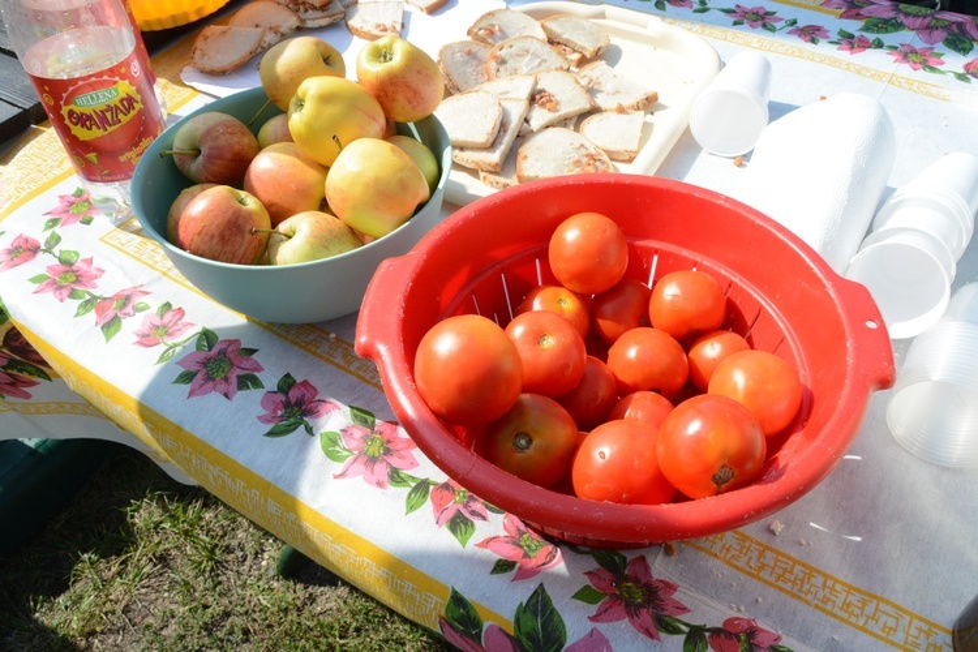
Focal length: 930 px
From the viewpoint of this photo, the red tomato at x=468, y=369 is 54 centimeters away.
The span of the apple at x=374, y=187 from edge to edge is 8 centimeters.
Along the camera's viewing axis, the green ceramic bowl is 66 centimeters out.
